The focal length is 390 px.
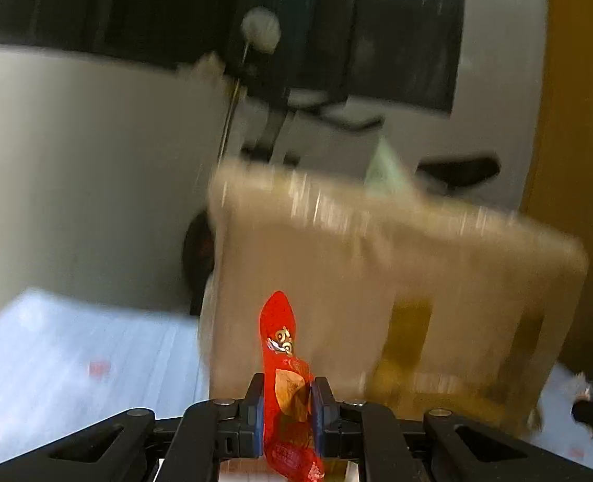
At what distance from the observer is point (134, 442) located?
0.072 meters

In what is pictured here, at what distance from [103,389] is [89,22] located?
125.8 cm

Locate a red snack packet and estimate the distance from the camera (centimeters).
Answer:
(285, 388), 13.0 centimeters

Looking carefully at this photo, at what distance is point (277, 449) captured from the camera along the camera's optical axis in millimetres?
121

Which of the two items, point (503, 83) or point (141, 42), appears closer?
point (503, 83)

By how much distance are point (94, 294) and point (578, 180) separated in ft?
4.633

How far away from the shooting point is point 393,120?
1.314 metres

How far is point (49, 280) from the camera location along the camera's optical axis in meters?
1.048

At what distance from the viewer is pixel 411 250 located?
22.1 cm

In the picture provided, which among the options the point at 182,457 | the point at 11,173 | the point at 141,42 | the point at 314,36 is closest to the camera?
the point at 182,457

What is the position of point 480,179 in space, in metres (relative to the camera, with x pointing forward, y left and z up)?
(0.935, -0.479, 0.172)

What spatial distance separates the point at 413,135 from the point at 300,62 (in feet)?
2.153

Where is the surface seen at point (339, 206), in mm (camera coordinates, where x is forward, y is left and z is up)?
(213, -23, 19)

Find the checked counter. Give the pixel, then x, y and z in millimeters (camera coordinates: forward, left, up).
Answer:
(51, 373), at (340, 263, -133)

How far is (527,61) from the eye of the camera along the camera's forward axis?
1.051m

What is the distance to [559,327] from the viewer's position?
0.853 ft

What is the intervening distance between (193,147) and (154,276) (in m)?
0.534

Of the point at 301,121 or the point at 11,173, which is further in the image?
the point at 301,121

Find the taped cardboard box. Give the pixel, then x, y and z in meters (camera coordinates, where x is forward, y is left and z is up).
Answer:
(380, 294), at (0.226, -0.050, -0.031)

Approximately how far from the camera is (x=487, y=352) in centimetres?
25.1
